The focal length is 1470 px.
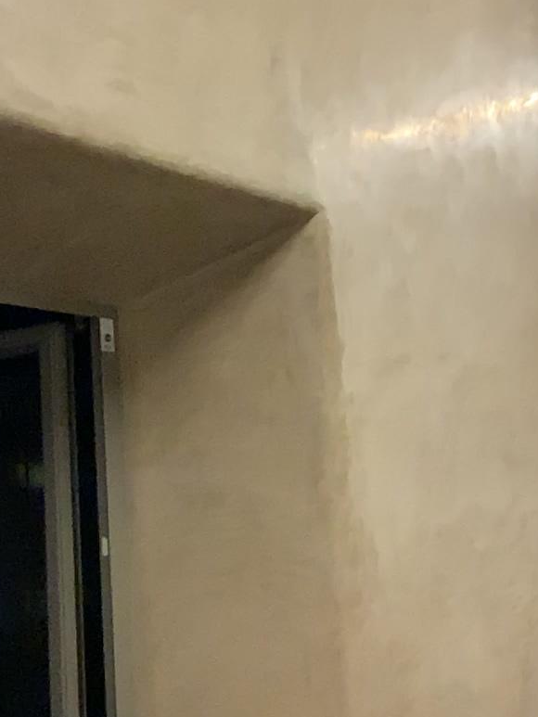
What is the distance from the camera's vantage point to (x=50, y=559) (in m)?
3.93

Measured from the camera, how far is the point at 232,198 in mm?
3633

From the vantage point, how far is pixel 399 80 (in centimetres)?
431

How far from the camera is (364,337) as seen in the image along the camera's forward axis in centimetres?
393

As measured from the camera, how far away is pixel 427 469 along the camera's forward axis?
4.09 metres

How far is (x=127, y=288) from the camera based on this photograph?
389 centimetres

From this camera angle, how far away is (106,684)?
3861 mm
